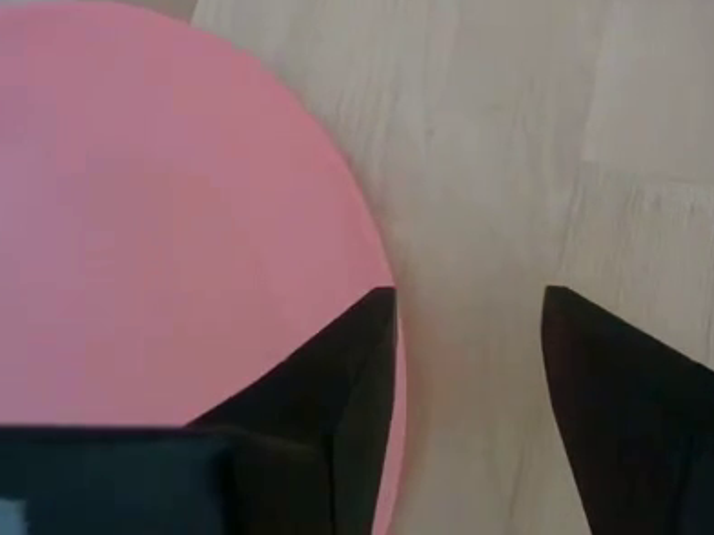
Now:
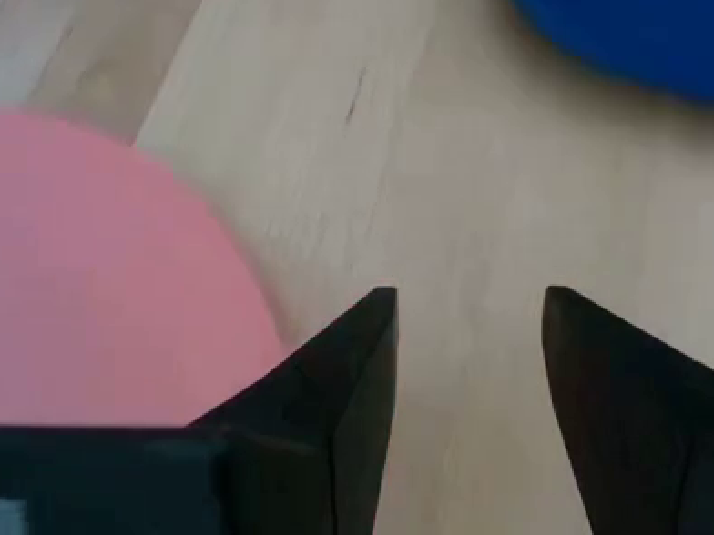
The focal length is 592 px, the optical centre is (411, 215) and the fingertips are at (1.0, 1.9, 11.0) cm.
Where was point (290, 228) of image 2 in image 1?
[362, 96]
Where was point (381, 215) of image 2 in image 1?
[455, 75]
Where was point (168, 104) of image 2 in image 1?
out of view
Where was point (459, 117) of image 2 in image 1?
out of view
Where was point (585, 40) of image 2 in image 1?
out of view
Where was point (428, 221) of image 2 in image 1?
[507, 76]
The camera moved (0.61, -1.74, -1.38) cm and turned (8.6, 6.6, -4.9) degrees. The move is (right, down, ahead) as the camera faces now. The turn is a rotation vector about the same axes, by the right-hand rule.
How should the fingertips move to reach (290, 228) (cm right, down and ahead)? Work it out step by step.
Same point in image 1: (362, 96)
Lens distortion: small
With the camera's turn undone = (362, 96) rotated by (-8.6, -6.6, 4.9) degrees = (301, 179)
Parallax in y = 179 - 228 = -49 px
Pixels from centre = 179 - 215 = -36 px
Depth = (focal length · move down - pixels from centre · move ahead) / parallax = (592 · (-1.74) - (-36) · (-1.38)) / (-49) = (-1030.08 - 49.68) / (-49) = -1079.76 / (-49) = 22.0 cm
Right of the camera = (x - centre x) · depth / focal length = (290 - 411) · 22.0 / 592 = -4.5 cm
Down from the camera = (y - centre y) · depth / focal length = (228 - 215) · 22.0 / 592 = 0.5 cm
Offset = (right, down, depth) - fingertips = (-4.5, 0.5, 22.0) - (1.0, 1.9, 11.0) = (-5.5, -1.4, 11.0) cm
Between the fingers? no
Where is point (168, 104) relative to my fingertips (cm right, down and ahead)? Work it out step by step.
Same point in image 1: out of view, so can't triangulate
Estimated depth ≈ 23.1 cm
Right of the camera = (x - centre x) · depth / focal length = (168 - 411) · 23.1 / 592 = -9.5 cm
Down from the camera = (y - centre y) · depth / focal length = (104 - 215) · 23.1 / 592 = -4.3 cm
Offset = (right, down, depth) - fingertips = (-9.5, -4.3, 23.1) - (1.0, 1.9, 11.0) = (-10.5, -6.2, 12.1) cm
Between the fingers? no
